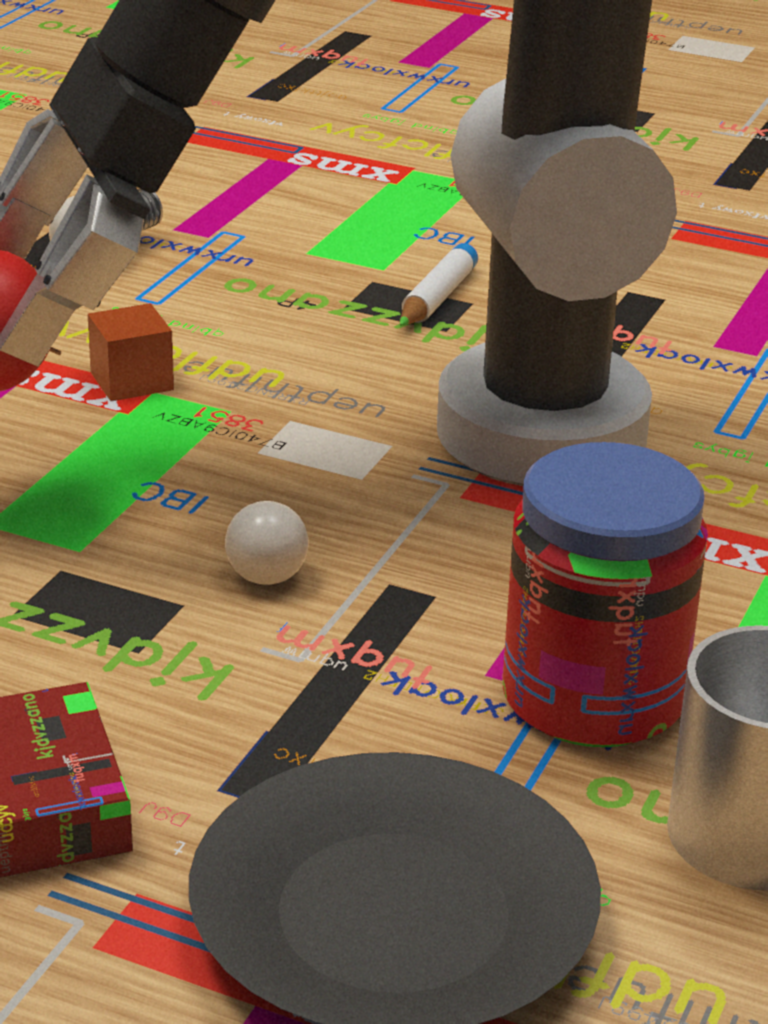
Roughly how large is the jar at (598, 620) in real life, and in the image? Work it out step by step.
Physical size ≈ 13.1 cm
Edges: (582, 745), (621, 443)
Size in pixels = √((621 − 582)² + (745 − 443)²) = 305 px
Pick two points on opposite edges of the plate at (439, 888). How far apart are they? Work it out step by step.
Physical size ≈ 15.6 cm
Edges: (189, 888), (600, 888)
Size in pixels = 600 − 189 = 411 px
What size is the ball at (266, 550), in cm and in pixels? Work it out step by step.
Physical size ≈ 3.9 cm
Edges: (266, 501), (266, 584)
Size in pixels = 584 − 501 = 83 px
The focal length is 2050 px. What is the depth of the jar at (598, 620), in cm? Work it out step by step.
Distance = focal length × physical size ÷ size in pixels = 2050 × 13.1 ÷ 305 = 88.0 cm
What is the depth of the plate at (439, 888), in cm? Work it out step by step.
Distance = focal length × physical size ÷ size in pixels = 2050 × 15.6 ÷ 411 = 77.8 cm
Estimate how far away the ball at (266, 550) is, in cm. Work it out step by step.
Distance = focal length × physical size ÷ size in pixels = 2050 × 3.9 ÷ 83 = 96.3 cm
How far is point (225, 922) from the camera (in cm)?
76.5
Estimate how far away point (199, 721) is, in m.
0.893
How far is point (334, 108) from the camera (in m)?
1.529
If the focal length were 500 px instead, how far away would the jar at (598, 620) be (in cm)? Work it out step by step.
Distance = focal length × physical size ÷ size in pixels = 500 × 13.1 ÷ 305 = 21.5 cm
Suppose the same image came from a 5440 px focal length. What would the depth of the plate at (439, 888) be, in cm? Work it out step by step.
Distance = focal length × physical size ÷ size in pixels = 5440 × 15.6 ÷ 411 = 206.5 cm
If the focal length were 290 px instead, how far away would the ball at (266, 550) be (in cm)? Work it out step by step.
Distance = focal length × physical size ÷ size in pixels = 290 × 3.9 ÷ 83 = 13.6 cm
